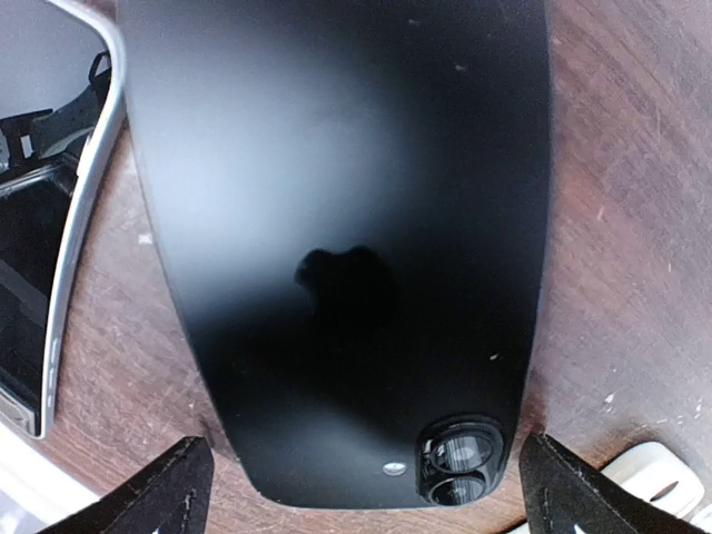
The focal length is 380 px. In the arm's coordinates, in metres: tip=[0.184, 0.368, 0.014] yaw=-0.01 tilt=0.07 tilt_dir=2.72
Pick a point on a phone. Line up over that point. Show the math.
Phone: pixel (62, 61)
Spot straight below the gripper: (367, 466)
Error right in the picture ≈ -0.057 m
Error up in the picture ≈ 0.104 m
Picture right, in the arm's axes = (cos(yaw), sin(yaw)) = (cos(-0.01), sin(-0.01)) = (1.000, -0.010)
Picture up, in the arm's axes = (-sin(yaw), cos(yaw)) = (0.010, 1.000)
Move = error right · picture right + error up · picture up = -0.057 · (1.000, -0.010) + 0.104 · (0.010, 1.000) = (-0.056, 0.105) m
New position = tip + move = (0.184, 0.368) + (-0.056, 0.105) = (0.128, 0.473) m
Length of the move = √((-0.056)² + 0.105²) = 0.119 m
Lined up before the move (within 0.02 m)? 0.119 ≥ 0.02, so no
